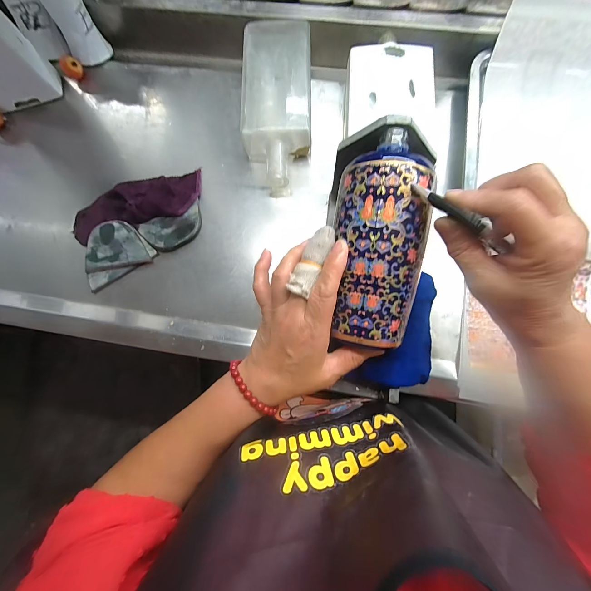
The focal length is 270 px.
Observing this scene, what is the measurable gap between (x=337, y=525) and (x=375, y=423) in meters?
0.084

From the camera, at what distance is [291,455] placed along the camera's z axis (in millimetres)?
212

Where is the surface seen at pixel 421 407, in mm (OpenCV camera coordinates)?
(141, 126, 306)

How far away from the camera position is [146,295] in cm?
36.2

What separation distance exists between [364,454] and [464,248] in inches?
6.57

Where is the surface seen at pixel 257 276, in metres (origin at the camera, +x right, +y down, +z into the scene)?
(-0.037, -0.018, 0.263)

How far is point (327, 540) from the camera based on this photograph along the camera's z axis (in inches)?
6.10

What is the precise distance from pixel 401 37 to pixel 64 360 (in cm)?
128.5

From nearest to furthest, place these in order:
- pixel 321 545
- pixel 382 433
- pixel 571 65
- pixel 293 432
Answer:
pixel 321 545 < pixel 382 433 < pixel 293 432 < pixel 571 65

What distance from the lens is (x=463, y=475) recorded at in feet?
0.667

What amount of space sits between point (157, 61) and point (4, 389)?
143.0cm

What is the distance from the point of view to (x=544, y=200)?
166mm

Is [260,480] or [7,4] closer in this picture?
[260,480]

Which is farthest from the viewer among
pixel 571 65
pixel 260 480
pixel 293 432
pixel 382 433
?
pixel 571 65

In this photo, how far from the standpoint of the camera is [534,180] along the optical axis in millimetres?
171

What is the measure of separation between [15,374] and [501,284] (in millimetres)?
1683

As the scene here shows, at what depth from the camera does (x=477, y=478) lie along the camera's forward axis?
20.2 centimetres

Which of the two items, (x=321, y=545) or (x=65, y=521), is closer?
(x=321, y=545)

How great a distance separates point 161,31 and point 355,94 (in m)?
0.329

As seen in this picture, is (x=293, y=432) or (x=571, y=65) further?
(x=571, y=65)

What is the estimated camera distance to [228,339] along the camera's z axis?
1.104 feet

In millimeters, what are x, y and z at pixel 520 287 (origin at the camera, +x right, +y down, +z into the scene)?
(147, -5, 178)

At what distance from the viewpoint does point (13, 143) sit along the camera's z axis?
1.391 feet
